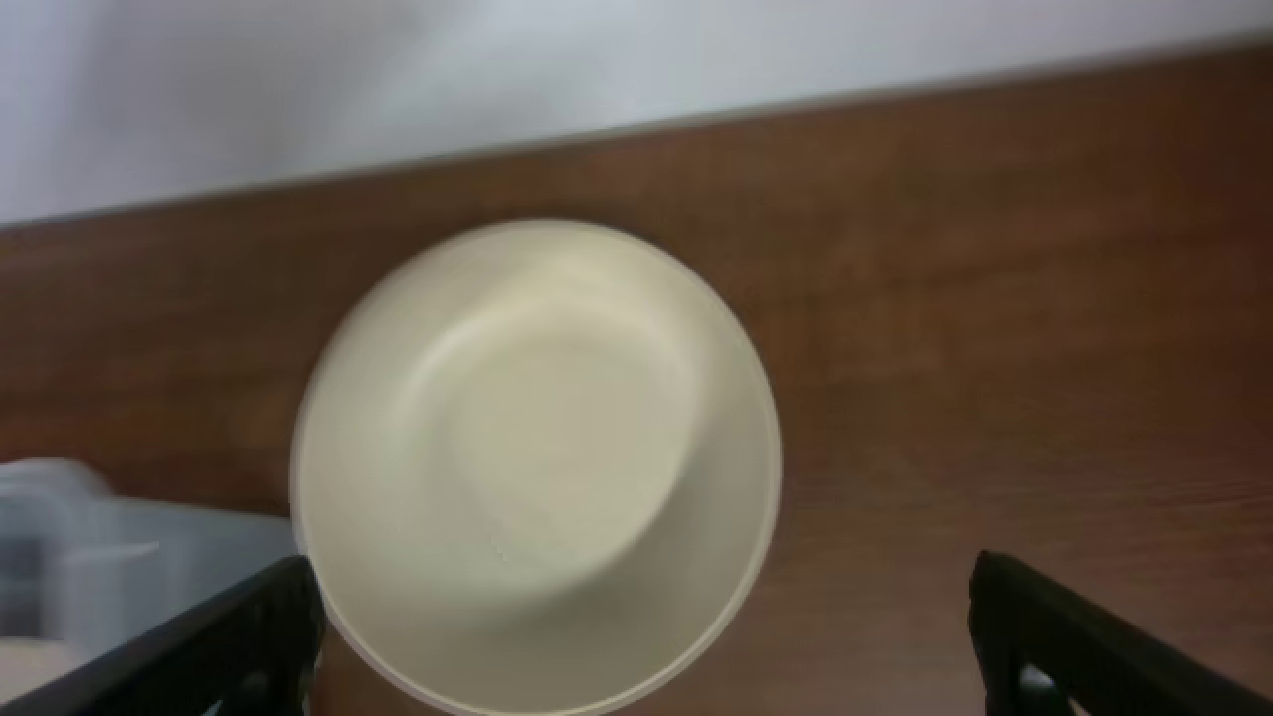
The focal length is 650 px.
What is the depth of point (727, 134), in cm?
33.7
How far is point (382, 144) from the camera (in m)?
0.339
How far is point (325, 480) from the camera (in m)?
0.286
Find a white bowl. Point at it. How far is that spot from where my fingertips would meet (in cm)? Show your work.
Where the fingertips would meet: at (629, 593), depth ≈ 9.5 cm
White bowl: at (538, 466), depth ≈ 30.7 cm
Forward = object depth − fingertip depth = 30.7 − 9.5 = 21.2 cm
Right of the fingertips ≈ -4.4 cm
Down from the fingertips ≈ 1.8 cm
Distance = √(forward² + right² + down²) = √(21.2² + (-4.4)² + 1.8²) = 21.7 cm
